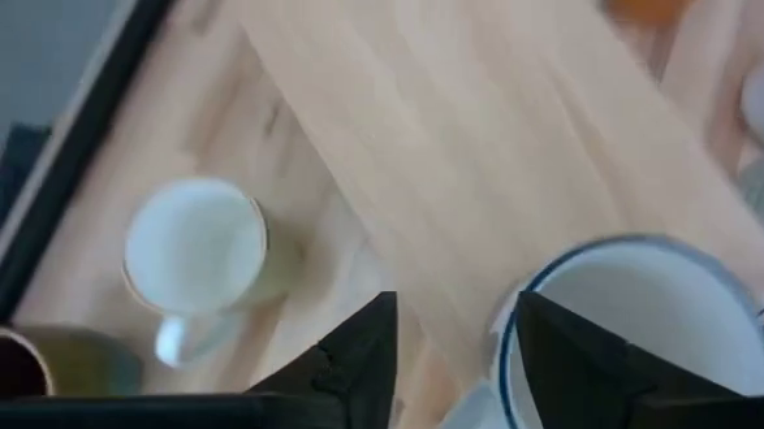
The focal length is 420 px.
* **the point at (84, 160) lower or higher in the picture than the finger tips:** Higher.
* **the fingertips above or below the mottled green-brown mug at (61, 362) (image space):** Above.
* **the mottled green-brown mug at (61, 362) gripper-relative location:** Left: 26 cm / down: 12 cm / forward: 14 cm.
